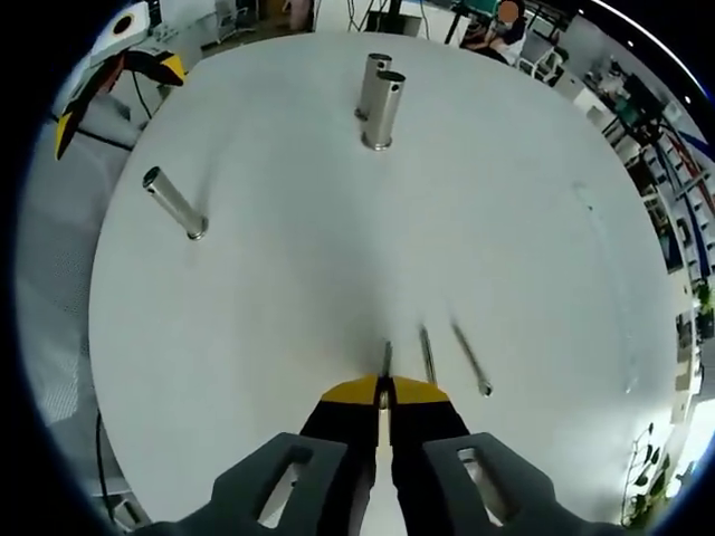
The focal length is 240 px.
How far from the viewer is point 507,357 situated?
0.134m

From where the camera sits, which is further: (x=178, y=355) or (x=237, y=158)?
(x=237, y=158)

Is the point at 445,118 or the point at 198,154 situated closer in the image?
the point at 198,154

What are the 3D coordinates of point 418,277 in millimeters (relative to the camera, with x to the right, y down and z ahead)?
(28, 2, 143)

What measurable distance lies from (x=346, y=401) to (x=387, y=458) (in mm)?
63

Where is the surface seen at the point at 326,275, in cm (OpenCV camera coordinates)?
(-2.6, 0.1, 13.6)

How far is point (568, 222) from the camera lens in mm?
186

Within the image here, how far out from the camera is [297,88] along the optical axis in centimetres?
19.3

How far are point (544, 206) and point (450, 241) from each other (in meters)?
0.132

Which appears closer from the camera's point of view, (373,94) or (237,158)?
(373,94)

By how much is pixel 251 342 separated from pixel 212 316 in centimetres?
3.1

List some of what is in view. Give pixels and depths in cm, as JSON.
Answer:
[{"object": "spare cotter pins", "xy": [470, 361], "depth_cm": 13.1}]

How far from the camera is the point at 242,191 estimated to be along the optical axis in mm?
146

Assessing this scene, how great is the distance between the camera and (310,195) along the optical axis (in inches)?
5.93

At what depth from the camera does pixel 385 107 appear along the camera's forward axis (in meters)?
0.134

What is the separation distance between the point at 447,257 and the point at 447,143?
117 mm

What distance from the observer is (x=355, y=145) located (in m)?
0.170

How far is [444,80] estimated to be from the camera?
9.44 inches
